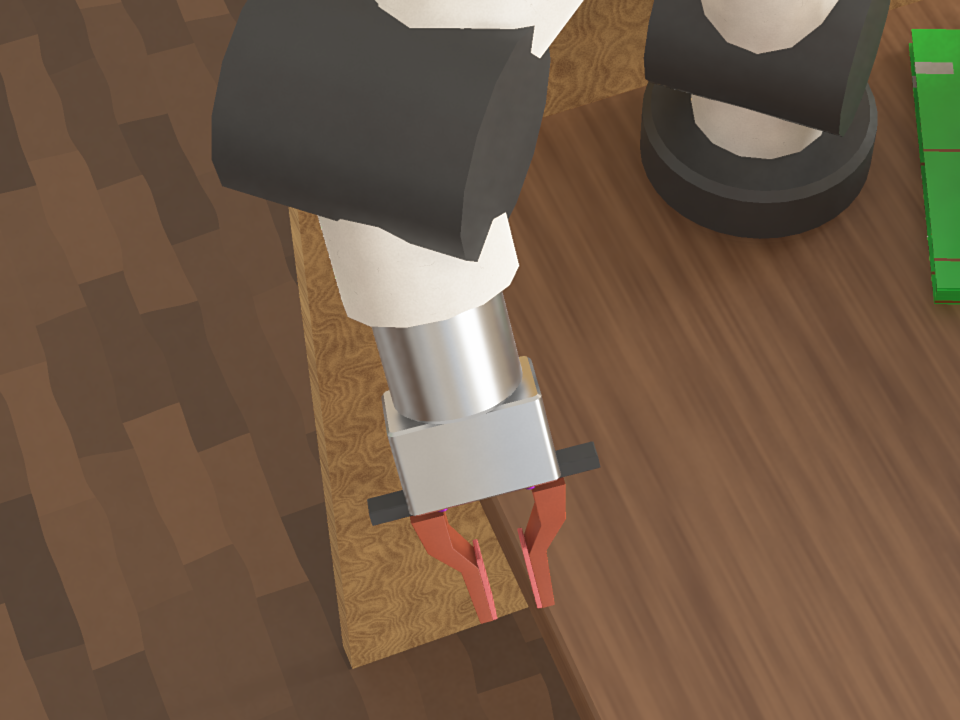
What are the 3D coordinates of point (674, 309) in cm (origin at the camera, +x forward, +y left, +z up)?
(115.2, -9.1, 2.4)

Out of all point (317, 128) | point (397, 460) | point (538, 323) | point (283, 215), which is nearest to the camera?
point (317, 128)

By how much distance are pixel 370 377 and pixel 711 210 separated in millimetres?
346

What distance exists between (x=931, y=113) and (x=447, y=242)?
0.440 metres

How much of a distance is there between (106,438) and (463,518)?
35.0cm

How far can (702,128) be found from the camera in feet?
3.832

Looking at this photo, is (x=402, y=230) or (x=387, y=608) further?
(x=387, y=608)

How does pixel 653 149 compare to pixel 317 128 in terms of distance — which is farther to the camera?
pixel 653 149

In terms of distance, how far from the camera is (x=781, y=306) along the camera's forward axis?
1.152m

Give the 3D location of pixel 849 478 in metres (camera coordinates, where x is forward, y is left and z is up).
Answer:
(1.096, -0.165, -0.053)

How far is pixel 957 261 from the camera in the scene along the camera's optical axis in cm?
115.2

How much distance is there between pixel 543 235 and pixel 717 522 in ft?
0.586

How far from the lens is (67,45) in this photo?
2.069 m

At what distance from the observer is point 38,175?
1.987 metres

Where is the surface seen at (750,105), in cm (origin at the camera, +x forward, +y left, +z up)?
(111.9, -12.4, 11.6)

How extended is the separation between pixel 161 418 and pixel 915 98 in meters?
0.793

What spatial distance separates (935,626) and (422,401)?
0.286m

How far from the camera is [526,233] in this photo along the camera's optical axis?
3.870 feet

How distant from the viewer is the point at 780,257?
1.169 metres

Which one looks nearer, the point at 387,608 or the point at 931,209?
the point at 931,209

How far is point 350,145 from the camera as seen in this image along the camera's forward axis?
82.7 centimetres

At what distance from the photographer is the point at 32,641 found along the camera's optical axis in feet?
5.703

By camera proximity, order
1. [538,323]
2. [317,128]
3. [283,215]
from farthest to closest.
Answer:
[283,215] → [538,323] → [317,128]
